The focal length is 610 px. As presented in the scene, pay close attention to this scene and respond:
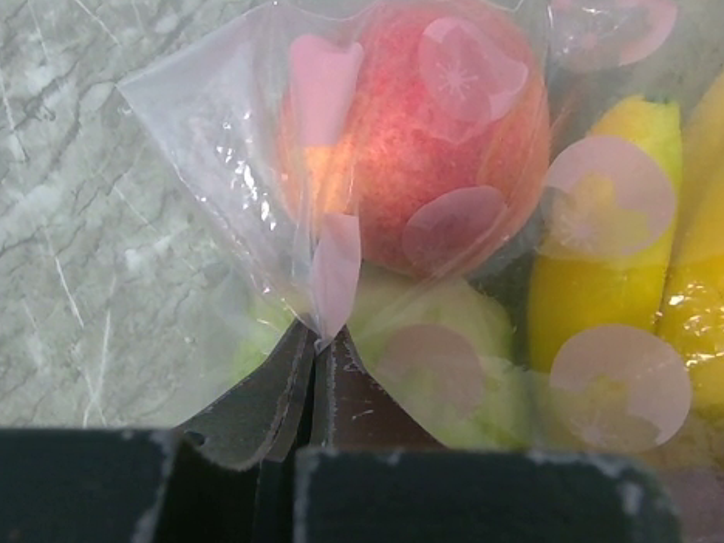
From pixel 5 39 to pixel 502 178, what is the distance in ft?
0.645

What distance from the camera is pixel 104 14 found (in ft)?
0.713

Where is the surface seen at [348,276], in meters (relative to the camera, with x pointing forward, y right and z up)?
(0.145, -0.003, -0.001)

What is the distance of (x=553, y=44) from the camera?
0.621 feet

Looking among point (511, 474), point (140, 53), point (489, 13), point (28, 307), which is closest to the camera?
point (511, 474)

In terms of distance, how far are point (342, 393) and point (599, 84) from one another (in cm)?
14.1

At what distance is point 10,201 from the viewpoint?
0.801ft

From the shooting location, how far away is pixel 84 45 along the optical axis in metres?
0.222

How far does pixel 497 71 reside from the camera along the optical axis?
16.1cm

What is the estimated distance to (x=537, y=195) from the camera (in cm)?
17.0

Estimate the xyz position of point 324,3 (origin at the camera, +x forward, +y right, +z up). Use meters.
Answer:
(0.201, -0.013, 0.090)

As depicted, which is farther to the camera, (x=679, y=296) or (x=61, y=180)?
(x=61, y=180)

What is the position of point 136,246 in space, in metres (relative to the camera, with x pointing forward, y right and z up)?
(0.240, -0.090, 0.010)

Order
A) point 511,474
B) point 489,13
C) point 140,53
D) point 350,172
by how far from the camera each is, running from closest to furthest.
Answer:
point 511,474
point 350,172
point 489,13
point 140,53

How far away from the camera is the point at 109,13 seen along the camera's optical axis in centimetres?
21.7

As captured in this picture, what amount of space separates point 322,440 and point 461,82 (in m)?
0.110

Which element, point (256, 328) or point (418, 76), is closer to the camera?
point (418, 76)

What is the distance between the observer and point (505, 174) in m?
0.164

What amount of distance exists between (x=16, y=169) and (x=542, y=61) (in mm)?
205

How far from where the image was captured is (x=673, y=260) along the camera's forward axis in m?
0.161

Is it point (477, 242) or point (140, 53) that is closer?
point (477, 242)

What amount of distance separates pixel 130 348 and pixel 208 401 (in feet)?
0.130

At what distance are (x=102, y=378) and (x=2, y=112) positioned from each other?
0.116 metres
